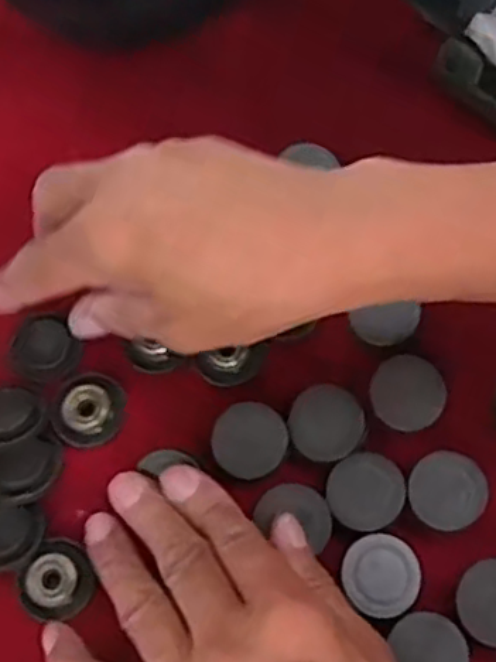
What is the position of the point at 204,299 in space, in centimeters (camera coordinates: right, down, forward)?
(-1.4, -1.1, 27.6)

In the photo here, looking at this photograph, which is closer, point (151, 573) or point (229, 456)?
point (151, 573)

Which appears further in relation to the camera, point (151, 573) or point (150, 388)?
point (150, 388)

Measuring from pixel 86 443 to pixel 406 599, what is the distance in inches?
6.00

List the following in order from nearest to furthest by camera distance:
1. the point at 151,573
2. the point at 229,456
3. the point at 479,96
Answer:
the point at 151,573 < the point at 229,456 < the point at 479,96

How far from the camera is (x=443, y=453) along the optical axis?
34.0 cm

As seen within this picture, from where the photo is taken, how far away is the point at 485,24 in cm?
36.6

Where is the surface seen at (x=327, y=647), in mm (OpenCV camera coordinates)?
(27, 104, 272)

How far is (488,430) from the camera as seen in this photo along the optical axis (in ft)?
1.118

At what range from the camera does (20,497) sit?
35.6cm

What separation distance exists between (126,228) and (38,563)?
15.2 cm

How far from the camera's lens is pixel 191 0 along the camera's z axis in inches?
16.47

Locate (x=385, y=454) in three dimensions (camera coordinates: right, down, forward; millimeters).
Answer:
(58, 52, 341)

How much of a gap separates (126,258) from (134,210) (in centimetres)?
1.6

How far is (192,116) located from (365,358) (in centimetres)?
14.4

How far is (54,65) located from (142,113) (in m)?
0.056

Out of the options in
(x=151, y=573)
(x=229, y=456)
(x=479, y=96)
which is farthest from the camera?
(x=479, y=96)

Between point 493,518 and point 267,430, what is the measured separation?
0.326 feet

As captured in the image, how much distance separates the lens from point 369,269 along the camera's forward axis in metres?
0.267

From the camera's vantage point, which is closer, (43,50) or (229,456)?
(229,456)

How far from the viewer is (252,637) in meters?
0.275

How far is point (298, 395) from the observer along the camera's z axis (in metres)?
0.353

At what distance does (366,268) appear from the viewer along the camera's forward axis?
267 mm
